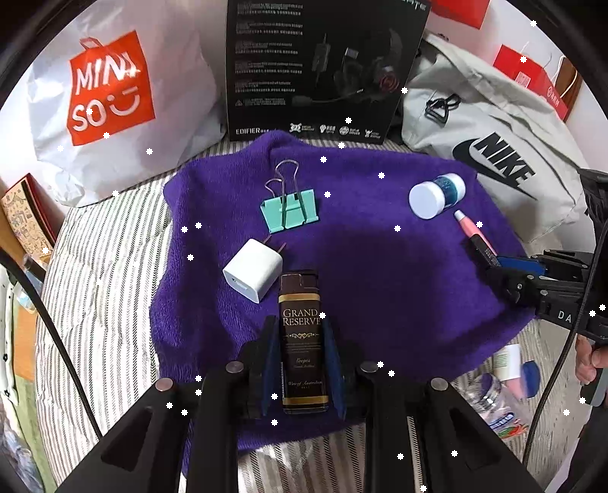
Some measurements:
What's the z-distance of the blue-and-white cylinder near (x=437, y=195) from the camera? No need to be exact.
Somewhere near 7 inches.
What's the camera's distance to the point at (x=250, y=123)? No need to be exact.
Roughly 9 inches.
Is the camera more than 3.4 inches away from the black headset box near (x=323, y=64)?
Yes.
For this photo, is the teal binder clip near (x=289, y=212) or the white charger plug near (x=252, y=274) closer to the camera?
That's the white charger plug.
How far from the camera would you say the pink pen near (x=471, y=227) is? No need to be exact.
8 inches, roughly.
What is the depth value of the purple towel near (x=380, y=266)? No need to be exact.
Its depth is about 7 inches.
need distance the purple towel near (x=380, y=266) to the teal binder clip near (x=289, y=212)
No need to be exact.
That's roughly 3 inches.
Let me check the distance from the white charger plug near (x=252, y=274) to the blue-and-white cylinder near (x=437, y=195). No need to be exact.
7 inches
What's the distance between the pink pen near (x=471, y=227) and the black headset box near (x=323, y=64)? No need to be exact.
roughly 9 inches
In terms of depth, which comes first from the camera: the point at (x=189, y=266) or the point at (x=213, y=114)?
The point at (x=189, y=266) is closest.
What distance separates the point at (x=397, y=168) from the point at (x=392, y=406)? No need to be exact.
I get 9 inches.
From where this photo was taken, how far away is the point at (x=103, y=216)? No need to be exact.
Somewhere near 7 inches.
